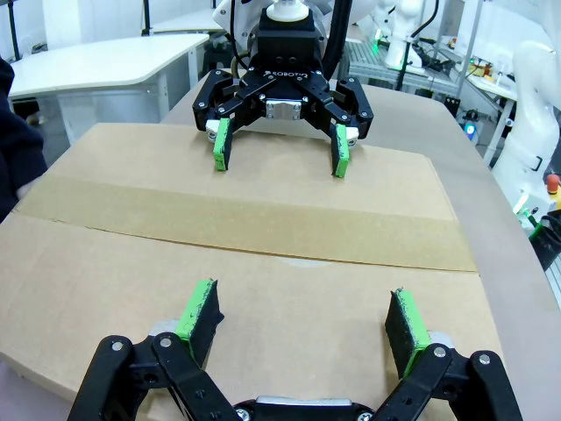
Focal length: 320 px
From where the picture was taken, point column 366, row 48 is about 68.2 inches away.
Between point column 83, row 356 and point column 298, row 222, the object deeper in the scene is point column 298, row 222.
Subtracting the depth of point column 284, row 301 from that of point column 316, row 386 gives -1.6 inches.
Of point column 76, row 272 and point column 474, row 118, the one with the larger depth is point column 474, row 118.
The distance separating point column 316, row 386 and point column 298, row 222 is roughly 4.2 inches.
